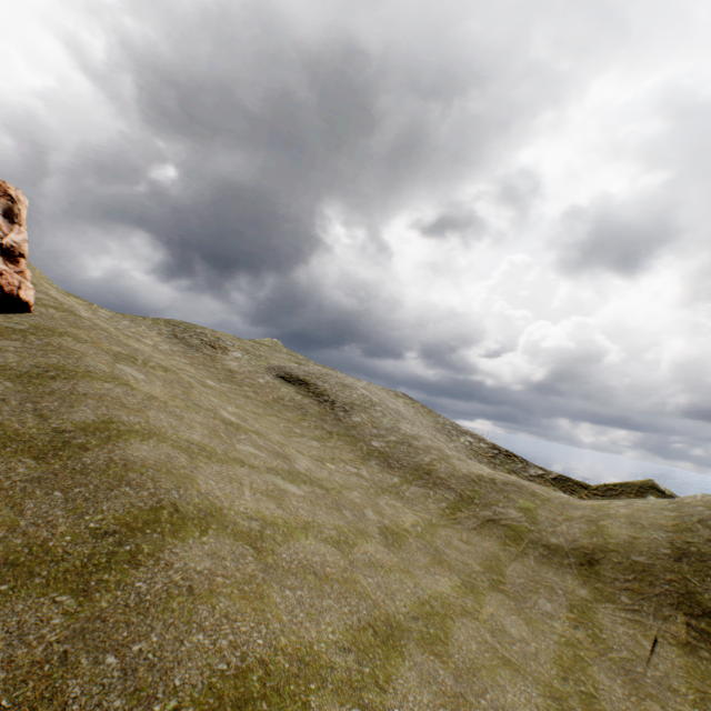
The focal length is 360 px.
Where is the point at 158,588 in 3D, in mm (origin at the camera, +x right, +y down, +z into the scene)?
(-2916, 3442, 5258)

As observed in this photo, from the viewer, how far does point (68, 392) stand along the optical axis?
8.91 m

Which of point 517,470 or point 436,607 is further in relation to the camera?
point 517,470

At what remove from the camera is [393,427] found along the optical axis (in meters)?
28.9

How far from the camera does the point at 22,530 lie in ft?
17.6

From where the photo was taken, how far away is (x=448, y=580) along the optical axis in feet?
38.9

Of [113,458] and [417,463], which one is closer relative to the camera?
[113,458]

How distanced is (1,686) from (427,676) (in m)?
6.70

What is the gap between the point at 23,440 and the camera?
23.0ft

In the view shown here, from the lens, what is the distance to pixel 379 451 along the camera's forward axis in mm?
23375

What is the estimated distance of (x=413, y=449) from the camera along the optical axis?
971 inches

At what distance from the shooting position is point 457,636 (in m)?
8.86

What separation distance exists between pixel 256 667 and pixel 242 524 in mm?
3088

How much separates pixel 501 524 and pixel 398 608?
11.2 m

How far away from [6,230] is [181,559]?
16.7 metres

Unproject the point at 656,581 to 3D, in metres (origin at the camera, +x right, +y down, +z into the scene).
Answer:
(11.64, 8.75, 13.77)

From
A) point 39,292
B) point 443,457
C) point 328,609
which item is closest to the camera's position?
point 328,609

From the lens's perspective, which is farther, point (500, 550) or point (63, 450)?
point (500, 550)

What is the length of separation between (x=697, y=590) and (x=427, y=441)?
53.9ft

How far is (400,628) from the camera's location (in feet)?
25.9

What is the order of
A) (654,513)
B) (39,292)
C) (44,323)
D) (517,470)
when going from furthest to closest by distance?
(517,470) > (654,513) > (39,292) > (44,323)

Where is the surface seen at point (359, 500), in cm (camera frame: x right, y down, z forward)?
(16, 608, 1490)

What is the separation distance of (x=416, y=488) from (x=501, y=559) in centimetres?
590
